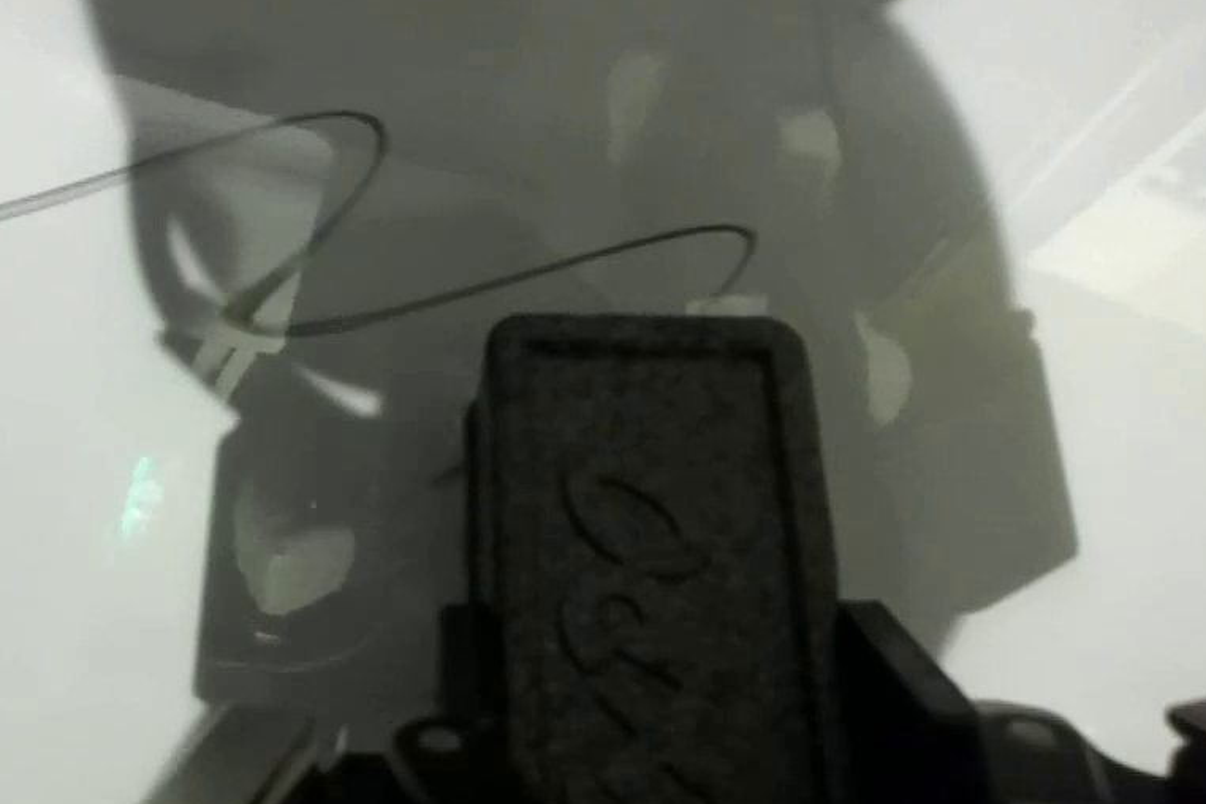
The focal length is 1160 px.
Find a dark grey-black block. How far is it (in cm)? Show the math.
Location: (660, 592)
Edges: (492, 648), (837, 598)
Size in the image = √((837 - 492)² + (648 - 598)²) = 349 px
True size ≈ 4.8 cm
Distance = focal length · true size / size in the image = 1160 · 4.8 / 349 = 16.0 cm
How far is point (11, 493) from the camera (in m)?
0.19
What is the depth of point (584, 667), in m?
0.15
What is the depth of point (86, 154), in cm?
21.1
